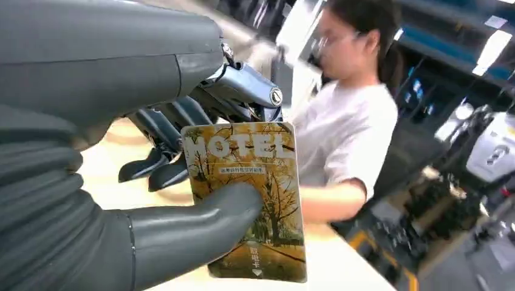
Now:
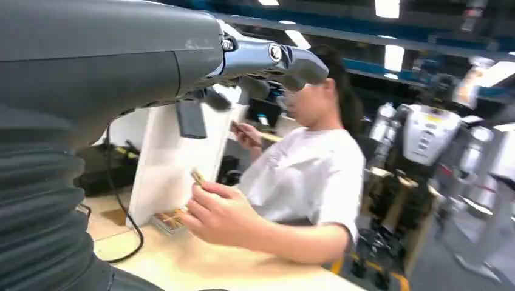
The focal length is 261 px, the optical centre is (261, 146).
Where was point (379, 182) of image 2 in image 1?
[425, 183]
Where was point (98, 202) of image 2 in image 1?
hidden
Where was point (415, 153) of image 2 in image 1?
[480, 166]
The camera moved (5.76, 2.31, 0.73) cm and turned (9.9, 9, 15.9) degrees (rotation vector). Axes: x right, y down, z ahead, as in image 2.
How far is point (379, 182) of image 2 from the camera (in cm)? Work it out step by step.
Match in image 1: (425, 183)
Lens distortion: small
With the camera's turn undone = (425, 183) rotated by (-9.9, -9, -15.9) degrees = (385, 186)
Parallax in x = 385 - 379 = 6 px, too small to triangulate
Depth by eye ≈ 204.9 cm
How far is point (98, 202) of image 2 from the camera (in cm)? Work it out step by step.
Match in image 1: hidden, so can't triangulate
Depth by eye ≈ 49.3 cm
